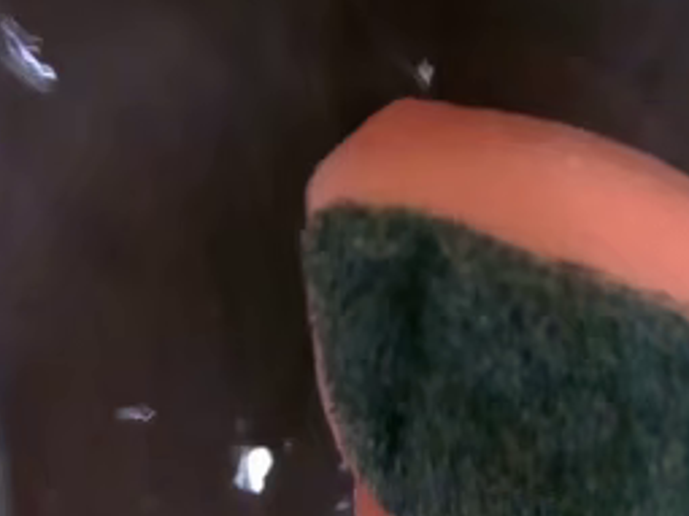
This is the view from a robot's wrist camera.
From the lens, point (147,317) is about 16.8 cm away.
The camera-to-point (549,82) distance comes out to 14.1 cm.
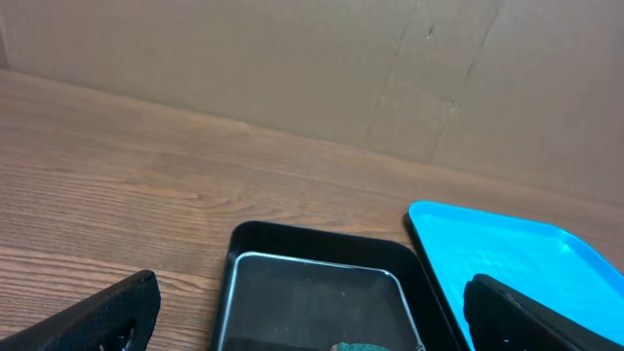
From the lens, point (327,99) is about 58.4 cm away.
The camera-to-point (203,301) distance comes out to 26.5 cm.
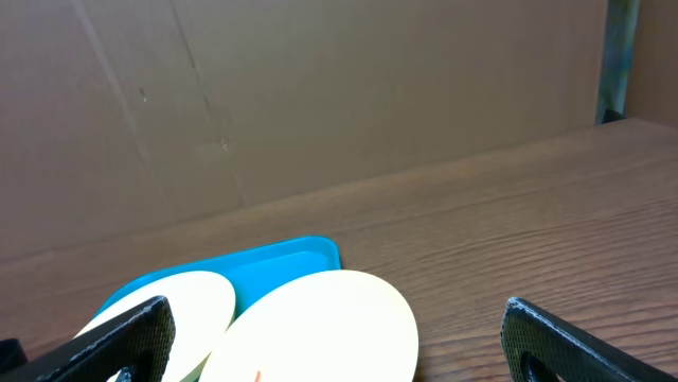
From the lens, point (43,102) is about 56.0 cm away.
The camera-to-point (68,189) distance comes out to 61.9 cm.
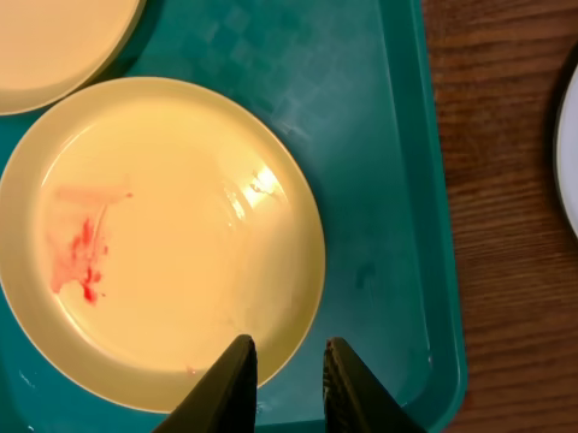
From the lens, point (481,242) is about 21.2 cm away.
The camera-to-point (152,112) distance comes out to 21.5 cm.
